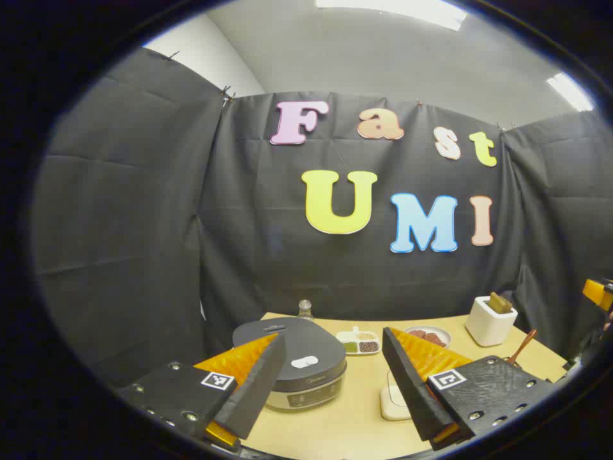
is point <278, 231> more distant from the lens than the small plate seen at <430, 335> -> Yes
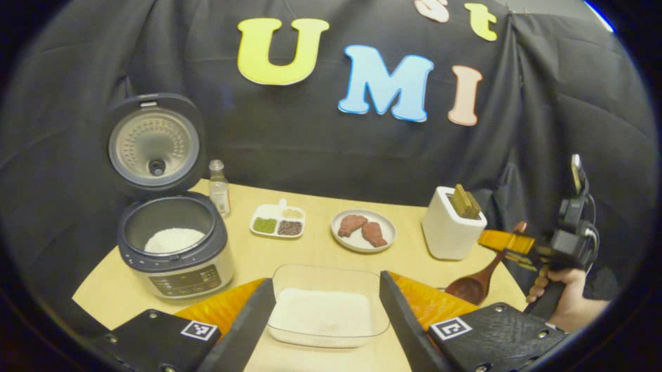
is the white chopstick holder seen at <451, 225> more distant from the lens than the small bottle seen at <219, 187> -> No
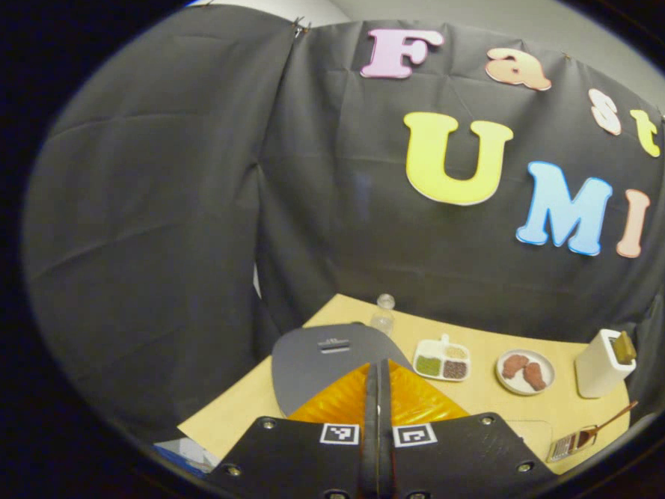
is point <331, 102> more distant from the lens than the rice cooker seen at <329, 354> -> Yes
